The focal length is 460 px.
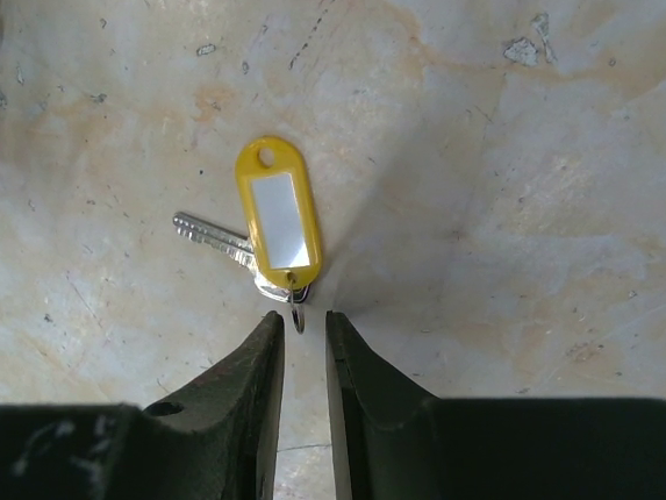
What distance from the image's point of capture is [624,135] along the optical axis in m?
0.114

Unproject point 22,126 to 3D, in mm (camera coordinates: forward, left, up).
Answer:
(157, 110, 44)

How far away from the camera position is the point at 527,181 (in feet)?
0.405

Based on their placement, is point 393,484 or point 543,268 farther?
point 543,268

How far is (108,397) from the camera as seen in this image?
7.85 inches

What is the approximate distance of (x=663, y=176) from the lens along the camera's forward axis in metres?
0.115

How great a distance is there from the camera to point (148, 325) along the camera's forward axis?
177mm

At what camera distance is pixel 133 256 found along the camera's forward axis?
0.166 meters

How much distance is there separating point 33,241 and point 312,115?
0.127 meters

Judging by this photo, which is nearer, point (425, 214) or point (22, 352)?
point (425, 214)

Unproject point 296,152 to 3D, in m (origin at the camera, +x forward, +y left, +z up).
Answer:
(0.135, 0.011, 0.029)

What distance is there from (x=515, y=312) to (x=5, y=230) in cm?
19.3

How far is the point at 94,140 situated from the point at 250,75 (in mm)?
62

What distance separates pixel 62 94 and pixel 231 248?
0.076 m

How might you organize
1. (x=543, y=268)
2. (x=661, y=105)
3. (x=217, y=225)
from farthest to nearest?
(x=217, y=225) → (x=543, y=268) → (x=661, y=105)

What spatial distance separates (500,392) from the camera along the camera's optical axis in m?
0.149

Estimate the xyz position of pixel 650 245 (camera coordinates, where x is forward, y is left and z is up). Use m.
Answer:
(0.122, -0.084, 0.001)

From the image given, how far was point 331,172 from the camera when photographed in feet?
0.446

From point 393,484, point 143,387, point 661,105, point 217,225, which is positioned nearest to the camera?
point 393,484

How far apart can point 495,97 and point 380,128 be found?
0.100ft

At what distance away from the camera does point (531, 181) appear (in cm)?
12.3

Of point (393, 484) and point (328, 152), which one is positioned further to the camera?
point (328, 152)

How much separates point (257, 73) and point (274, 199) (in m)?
0.037
